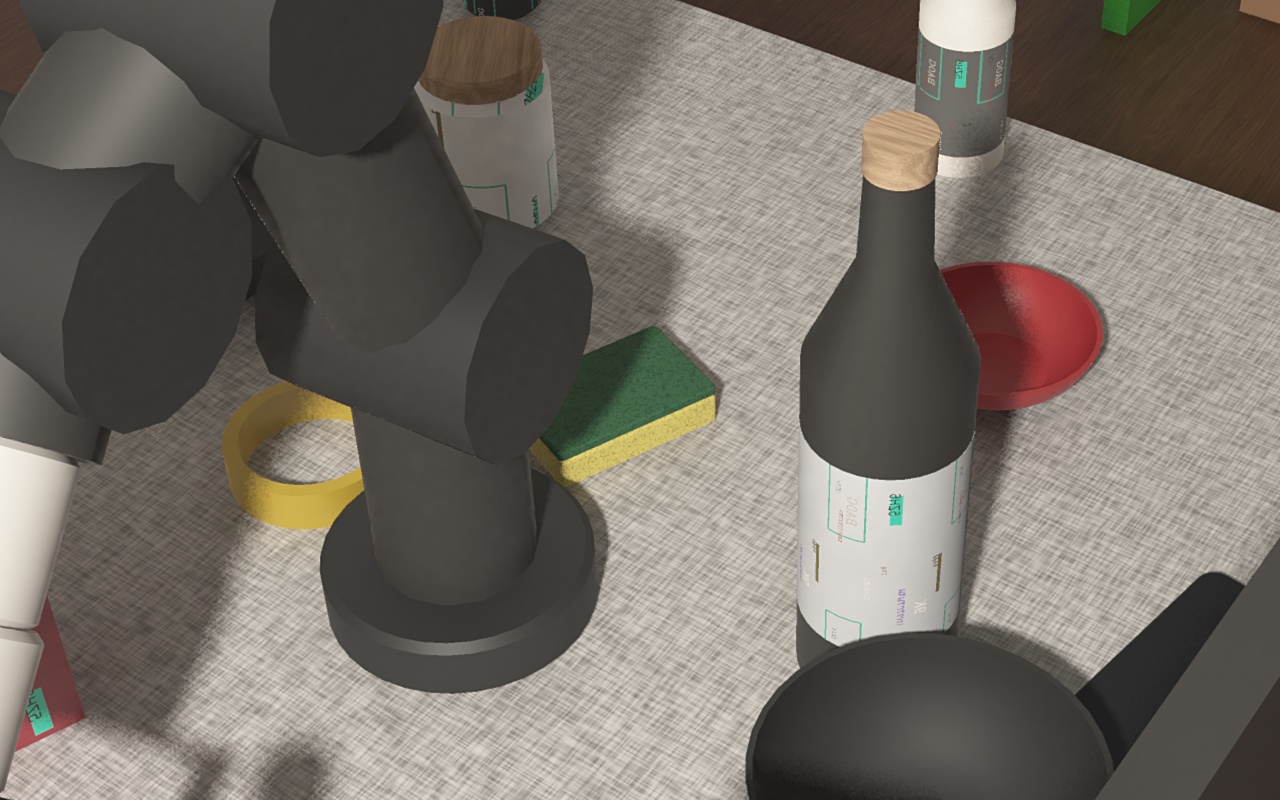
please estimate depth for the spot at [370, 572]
about 1.069 m
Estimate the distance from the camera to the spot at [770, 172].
about 1.356 m
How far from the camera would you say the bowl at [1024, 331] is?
about 1.227 m
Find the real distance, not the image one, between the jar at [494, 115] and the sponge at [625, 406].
about 0.199 m
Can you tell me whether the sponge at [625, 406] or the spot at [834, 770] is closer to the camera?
the spot at [834, 770]
